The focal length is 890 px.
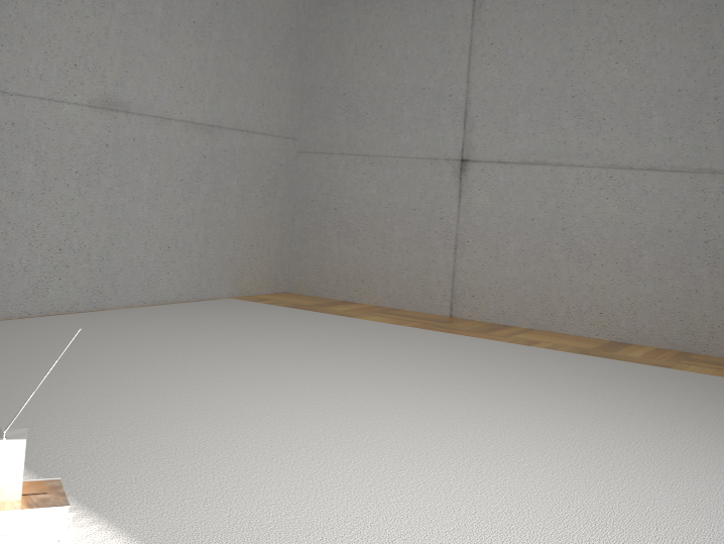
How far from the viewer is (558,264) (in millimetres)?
5853

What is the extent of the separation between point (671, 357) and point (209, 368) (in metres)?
2.76

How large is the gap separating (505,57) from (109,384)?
367 cm

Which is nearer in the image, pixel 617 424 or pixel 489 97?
pixel 617 424

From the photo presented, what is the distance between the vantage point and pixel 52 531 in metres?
1.94

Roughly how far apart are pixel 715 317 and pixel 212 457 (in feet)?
12.2

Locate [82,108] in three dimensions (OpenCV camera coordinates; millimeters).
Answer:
(-1591, -926, 5000)

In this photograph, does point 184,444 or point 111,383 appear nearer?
point 184,444

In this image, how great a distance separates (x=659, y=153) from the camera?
18.0ft

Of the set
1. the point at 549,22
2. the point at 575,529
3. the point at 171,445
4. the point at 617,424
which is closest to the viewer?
the point at 575,529

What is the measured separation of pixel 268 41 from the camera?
6.39 metres

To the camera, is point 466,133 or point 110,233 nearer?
point 110,233

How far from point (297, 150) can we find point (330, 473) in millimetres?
4514

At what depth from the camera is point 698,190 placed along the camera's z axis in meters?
5.39

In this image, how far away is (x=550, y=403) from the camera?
377 cm

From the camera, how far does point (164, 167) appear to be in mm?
5636

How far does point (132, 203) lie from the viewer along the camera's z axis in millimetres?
5435

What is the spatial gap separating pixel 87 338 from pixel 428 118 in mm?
2969

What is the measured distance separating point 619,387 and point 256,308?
2.56m

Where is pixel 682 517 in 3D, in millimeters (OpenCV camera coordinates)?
(865, 657, 2491)

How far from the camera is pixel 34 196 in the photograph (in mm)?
4809

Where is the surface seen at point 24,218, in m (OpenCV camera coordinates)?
(-1.81, -0.29, 4.77)

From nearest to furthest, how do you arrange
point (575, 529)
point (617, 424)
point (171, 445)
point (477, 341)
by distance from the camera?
1. point (575, 529)
2. point (171, 445)
3. point (617, 424)
4. point (477, 341)
